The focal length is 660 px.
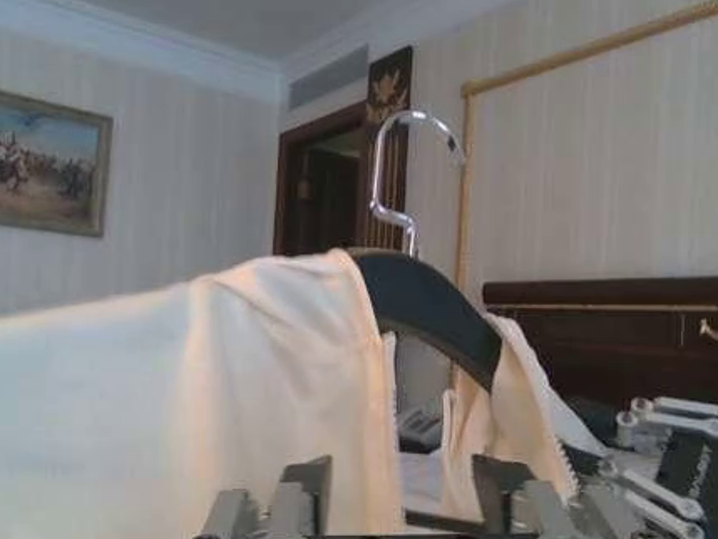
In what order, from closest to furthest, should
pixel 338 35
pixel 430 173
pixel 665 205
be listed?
pixel 665 205 < pixel 430 173 < pixel 338 35

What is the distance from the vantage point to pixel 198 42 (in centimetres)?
367.0

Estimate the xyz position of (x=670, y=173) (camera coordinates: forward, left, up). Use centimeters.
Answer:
(198.4, -93.3, 28.6)

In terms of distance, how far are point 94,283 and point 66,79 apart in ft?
3.262

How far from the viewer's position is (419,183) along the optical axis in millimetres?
2897

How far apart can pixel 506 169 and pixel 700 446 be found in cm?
224.1

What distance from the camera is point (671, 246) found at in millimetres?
1948

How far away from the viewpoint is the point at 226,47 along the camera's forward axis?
147.70 inches

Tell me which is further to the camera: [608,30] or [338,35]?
[338,35]

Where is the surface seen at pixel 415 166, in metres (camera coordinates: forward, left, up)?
(2.929, -0.250, 0.444)

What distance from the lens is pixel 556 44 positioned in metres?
2.387

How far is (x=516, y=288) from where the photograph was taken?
231.1cm

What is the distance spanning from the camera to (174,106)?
360.3cm

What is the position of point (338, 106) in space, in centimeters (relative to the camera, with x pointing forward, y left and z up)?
(348.6, 10.1, 83.4)

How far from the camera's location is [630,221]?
81.44 inches

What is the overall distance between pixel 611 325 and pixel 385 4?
6.235ft

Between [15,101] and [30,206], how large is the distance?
485mm

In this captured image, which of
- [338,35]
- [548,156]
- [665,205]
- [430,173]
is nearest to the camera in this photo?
[665,205]

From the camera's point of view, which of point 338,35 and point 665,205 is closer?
point 665,205

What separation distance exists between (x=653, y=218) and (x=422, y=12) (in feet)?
4.968

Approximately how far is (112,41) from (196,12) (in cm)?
46.0

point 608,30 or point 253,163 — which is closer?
point 608,30

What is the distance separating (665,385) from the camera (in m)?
1.866
